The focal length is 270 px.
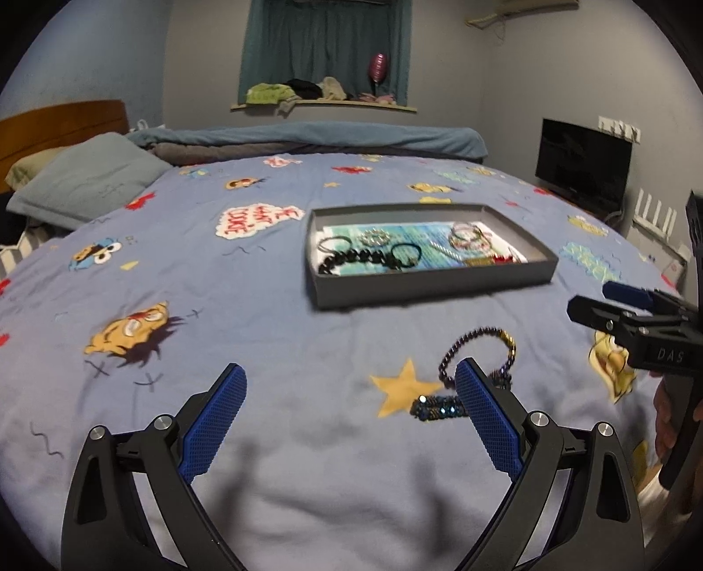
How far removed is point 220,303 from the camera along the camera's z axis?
0.248 m

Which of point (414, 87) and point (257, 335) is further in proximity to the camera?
point (414, 87)

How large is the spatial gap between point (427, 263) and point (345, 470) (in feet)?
0.825

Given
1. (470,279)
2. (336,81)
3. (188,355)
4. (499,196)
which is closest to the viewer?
(188,355)

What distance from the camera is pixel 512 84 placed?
151.6 cm

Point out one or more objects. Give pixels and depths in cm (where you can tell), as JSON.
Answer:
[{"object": "blue cartoon-print bedsheet", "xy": [282, 351], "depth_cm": 20.0}, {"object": "sparkly blue beaded band", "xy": [435, 407]}]

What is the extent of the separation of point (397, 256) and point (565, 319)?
215mm

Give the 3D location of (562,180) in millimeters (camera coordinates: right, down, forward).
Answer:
(1328, -668, 1222)

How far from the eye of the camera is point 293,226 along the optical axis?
408mm

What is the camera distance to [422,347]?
205 millimetres

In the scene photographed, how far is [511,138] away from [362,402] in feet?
7.972

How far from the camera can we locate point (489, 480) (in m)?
0.116

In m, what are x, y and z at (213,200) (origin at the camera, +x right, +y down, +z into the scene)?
(-0.309, -0.192, 0.531)

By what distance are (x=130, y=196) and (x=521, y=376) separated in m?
0.927

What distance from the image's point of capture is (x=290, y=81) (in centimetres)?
193.8

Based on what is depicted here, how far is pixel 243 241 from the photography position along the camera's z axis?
35.8cm

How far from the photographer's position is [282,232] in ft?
1.264

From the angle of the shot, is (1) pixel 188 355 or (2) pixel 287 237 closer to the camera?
(1) pixel 188 355
